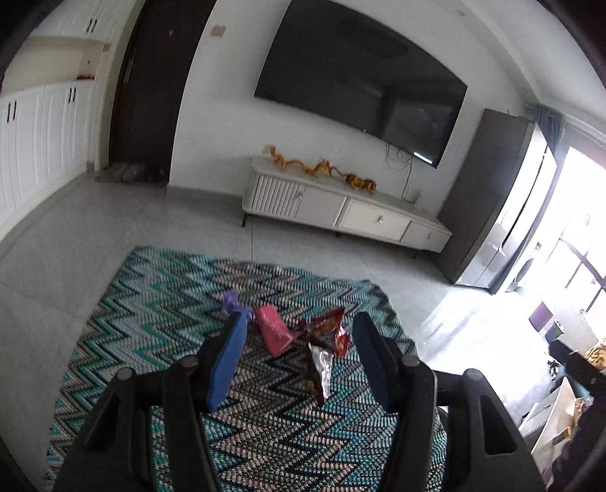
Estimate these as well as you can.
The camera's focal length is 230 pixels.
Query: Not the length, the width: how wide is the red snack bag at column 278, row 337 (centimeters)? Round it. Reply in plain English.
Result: I'd put it at 4 cm.
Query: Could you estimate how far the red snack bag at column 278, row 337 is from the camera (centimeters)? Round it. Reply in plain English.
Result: Roughly 32 cm.
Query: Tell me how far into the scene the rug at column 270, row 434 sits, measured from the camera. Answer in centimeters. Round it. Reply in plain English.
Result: 22 cm from the camera.
